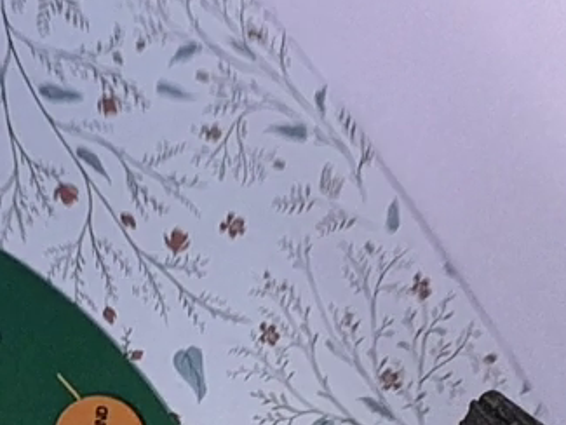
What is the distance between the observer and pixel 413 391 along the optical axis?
1.260ft

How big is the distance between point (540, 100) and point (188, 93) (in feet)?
0.79

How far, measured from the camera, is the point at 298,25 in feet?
1.54

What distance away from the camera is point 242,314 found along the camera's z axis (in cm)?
36.0

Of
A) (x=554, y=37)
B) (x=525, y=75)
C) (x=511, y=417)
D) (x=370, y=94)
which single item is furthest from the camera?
(x=370, y=94)

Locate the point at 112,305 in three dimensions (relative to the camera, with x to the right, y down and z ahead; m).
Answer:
(-0.097, 0.055, 0.329)

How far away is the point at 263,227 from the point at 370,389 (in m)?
0.13

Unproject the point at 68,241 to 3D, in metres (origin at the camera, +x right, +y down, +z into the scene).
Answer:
(-0.125, 0.019, 0.334)

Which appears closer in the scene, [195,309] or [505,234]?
[195,309]

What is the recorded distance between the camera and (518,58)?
0.34 m

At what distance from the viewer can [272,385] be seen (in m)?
0.35

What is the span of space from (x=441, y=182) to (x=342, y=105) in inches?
4.10

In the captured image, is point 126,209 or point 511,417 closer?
point 511,417

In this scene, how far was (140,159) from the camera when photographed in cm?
37.6

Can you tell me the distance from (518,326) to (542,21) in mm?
218

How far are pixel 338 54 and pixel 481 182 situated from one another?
0.487 ft

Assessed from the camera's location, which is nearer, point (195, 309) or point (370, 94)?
point (195, 309)

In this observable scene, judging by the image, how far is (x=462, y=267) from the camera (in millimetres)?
438

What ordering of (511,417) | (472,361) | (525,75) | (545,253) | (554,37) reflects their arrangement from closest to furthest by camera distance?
(511,417)
(554,37)
(525,75)
(545,253)
(472,361)

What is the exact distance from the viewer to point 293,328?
14.53 inches

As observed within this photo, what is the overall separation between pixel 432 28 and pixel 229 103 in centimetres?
15.5

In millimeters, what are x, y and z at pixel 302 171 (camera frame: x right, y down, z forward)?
(14, -29, 426)

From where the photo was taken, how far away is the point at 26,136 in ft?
1.15
